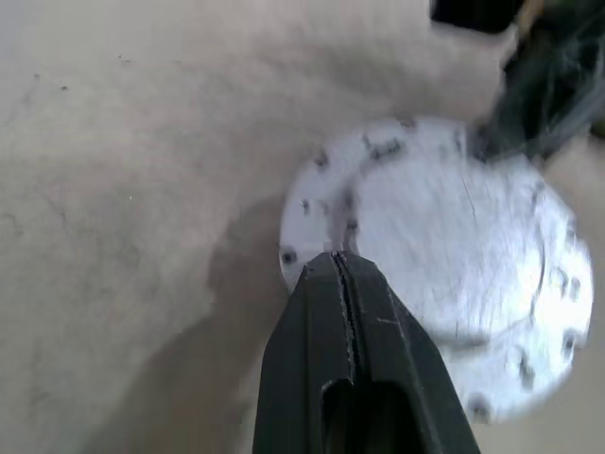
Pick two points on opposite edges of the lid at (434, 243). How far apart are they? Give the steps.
Actual size: about 9.7 cm
Edges: (313, 159), (580, 346)
Apparent size = sqrt((580 - 313)^2 + (346 - 159)^2) = 326 px
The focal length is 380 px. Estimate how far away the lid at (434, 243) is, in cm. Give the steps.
Distance = focal length * actual size / apparent size = 380 * 9.7 / 326 = 11.3 cm
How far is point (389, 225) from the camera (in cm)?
11.0
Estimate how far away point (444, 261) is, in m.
0.107
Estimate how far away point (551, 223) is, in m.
0.114
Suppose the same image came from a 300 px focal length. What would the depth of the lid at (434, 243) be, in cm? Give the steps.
Distance = focal length * actual size / apparent size = 300 * 9.7 / 326 = 8.9 cm
